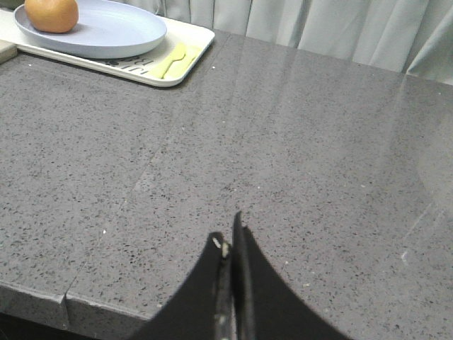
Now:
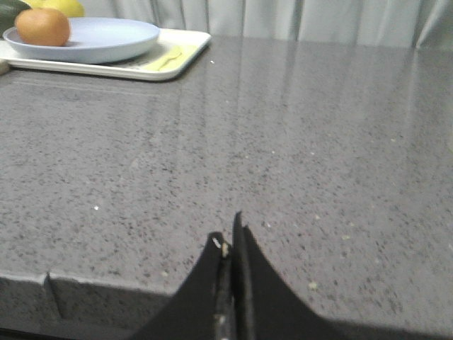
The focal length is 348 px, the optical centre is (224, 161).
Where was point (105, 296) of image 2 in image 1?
[109, 316]
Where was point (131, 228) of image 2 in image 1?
[132, 256]
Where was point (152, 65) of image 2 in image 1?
[157, 67]
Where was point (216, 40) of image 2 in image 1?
[219, 38]
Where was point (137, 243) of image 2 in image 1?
[137, 272]
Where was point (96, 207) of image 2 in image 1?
[103, 231]
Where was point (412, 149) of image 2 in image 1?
[376, 196]
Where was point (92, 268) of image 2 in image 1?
[100, 293]
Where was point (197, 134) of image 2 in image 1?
[193, 158]
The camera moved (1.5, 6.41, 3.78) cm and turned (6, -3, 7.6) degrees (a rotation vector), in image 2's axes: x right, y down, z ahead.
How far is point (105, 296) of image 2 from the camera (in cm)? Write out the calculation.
In image 1: (109, 316)
Lens distortion: small
Without the rotation = (109, 316) rotated by (-6, 3, -7.6) degrees = (148, 373)
Shift in y = 373 − 296 = 77 px
Pixels from centre = 373 − 161 = 212 px
Depth = (focal length × move down − pixels from centre × move ahead) / shift = (348 × 6.41 − 212 × 3.78) / 77 = (2230.68 − 801.36) / 77 = 1429.32 / 77 = 18.6 cm
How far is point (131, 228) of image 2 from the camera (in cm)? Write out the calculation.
In image 1: (132, 256)
Lens distortion: small
Without the rotation = (132, 256) rotated by (-6, 3, -7.6) degrees = (164, 306)
Shift in y = 306 − 228 = 78 px
Pixels from centre = 306 − 161 = 145 px
Depth = (focal length × move down − pixels from centre × move ahead) / shift = (348 × 6.41 − 145 × 3.78) / 78 = (2230.68 − 548.1) / 78 = 1682.58 / 78 = 21.6 cm
